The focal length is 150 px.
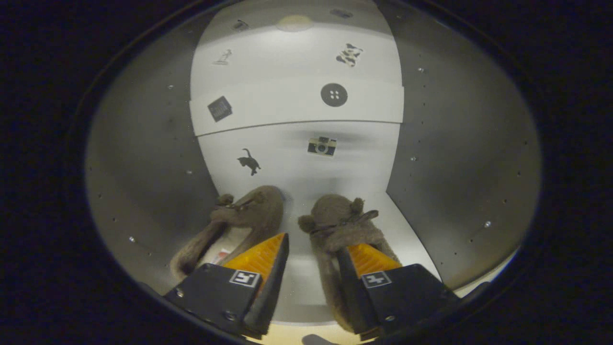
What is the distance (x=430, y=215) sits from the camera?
16.8cm

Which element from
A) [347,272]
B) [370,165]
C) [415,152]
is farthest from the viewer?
[370,165]

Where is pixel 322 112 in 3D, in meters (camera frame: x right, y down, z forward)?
(0.018, -0.113, 0.228)

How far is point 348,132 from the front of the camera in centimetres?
24.9

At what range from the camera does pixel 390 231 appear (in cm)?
21.3

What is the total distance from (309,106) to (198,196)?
256mm

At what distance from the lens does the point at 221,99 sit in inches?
7.87

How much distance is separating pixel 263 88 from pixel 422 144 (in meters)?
0.268

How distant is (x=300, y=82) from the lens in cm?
20.0

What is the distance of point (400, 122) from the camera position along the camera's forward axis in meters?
0.237

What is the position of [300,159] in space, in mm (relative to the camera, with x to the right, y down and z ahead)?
(-19, -30, 269)

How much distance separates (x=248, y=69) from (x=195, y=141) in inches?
6.68

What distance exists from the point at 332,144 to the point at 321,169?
2.18 inches

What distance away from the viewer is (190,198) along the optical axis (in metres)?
0.192

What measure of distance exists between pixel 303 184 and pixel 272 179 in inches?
2.37

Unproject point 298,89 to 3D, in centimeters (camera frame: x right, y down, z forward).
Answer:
(-2.0, -15.2, 20.7)

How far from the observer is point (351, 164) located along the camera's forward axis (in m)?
0.280

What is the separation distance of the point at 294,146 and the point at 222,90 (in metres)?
0.178

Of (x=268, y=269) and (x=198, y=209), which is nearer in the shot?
(x=268, y=269)

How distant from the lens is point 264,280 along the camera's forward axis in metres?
0.064

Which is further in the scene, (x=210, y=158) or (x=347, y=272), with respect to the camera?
(x=210, y=158)

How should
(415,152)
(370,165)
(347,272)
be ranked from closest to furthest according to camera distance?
(347,272) → (415,152) → (370,165)

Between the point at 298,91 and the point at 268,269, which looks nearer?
the point at 268,269
